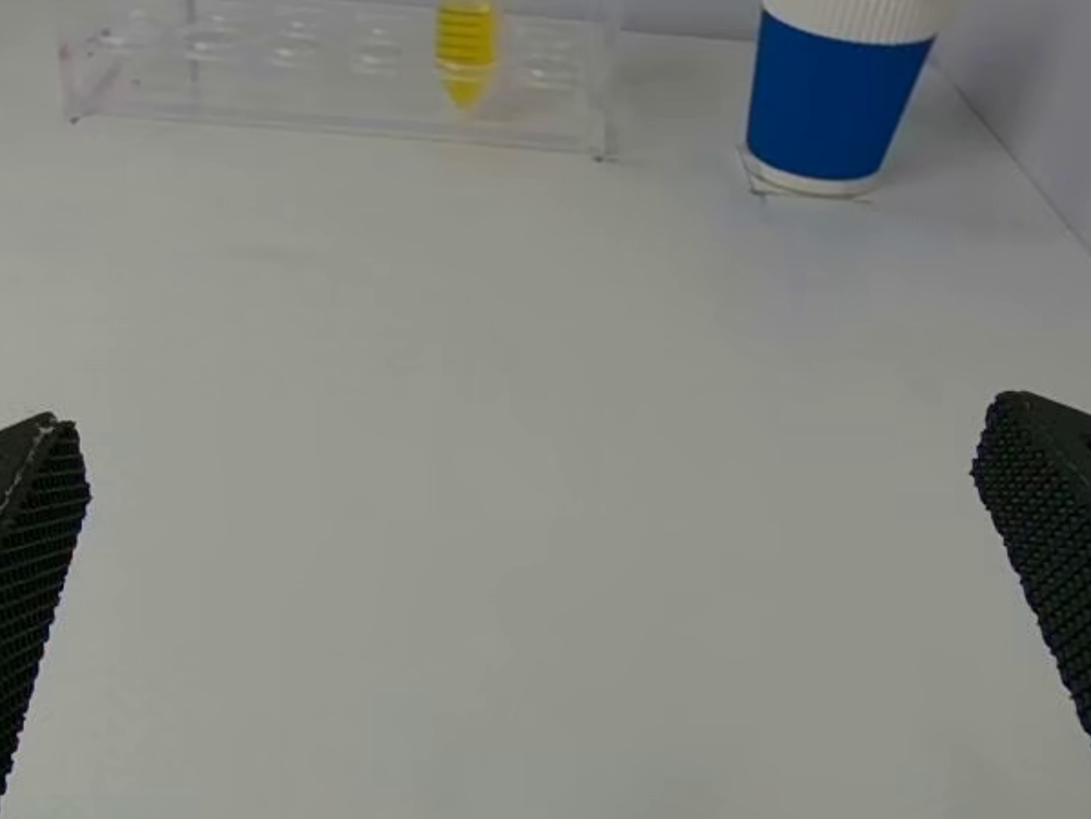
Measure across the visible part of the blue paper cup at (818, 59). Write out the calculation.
Real span ≈ 6.3 cm
Edges: (757, 52), (918, 71)
Span in pixels = √((918 - 757)² + (71 - 52)²) = 162 px
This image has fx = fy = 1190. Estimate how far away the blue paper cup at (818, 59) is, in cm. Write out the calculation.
Depth = focal length × real span / span in pixels = 1190 × 6.3 / 162 = 46.3 cm
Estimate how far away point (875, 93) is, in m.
0.468
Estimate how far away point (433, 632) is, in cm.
29.0
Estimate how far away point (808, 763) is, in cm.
26.6
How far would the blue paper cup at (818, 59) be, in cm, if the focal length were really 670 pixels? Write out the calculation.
Depth = focal length × real span / span in pixels = 670 × 6.3 / 162 = 26.1 cm
